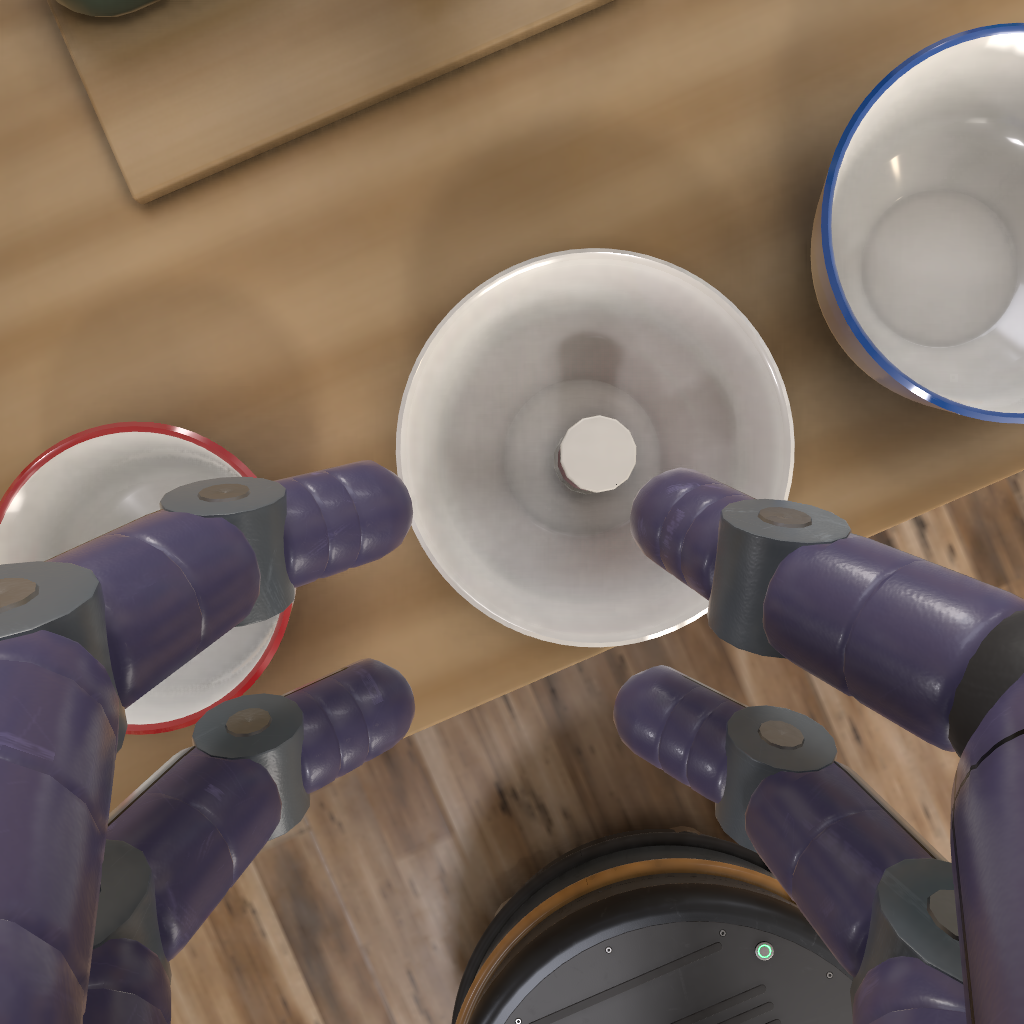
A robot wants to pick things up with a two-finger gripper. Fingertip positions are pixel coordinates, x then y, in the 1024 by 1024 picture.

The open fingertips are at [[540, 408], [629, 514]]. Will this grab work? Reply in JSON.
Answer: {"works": true}

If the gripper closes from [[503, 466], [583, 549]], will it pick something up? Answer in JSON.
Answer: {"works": false, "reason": "slips"}

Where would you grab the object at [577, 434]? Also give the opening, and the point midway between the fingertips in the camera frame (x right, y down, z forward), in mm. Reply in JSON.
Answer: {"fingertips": [[560, 405], [618, 511]], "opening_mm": 52, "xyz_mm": [33, -23, 317]}

